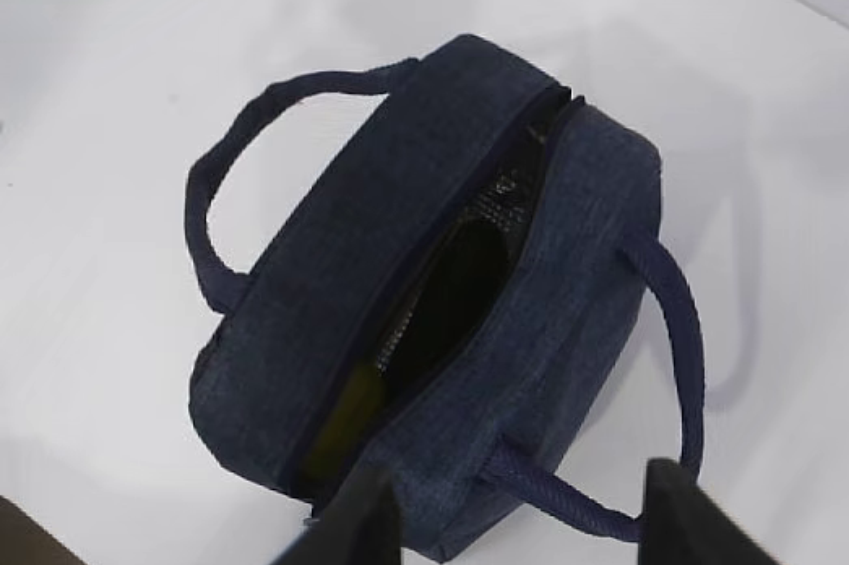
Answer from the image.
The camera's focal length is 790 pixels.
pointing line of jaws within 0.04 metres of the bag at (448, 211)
yes

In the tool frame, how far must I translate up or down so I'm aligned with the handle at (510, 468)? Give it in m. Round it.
down by 0.10 metres

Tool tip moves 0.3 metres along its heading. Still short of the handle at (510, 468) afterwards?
no

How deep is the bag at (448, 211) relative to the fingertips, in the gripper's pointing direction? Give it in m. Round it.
0.22 metres

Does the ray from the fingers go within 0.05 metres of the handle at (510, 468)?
no

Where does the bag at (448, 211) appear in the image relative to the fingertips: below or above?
above

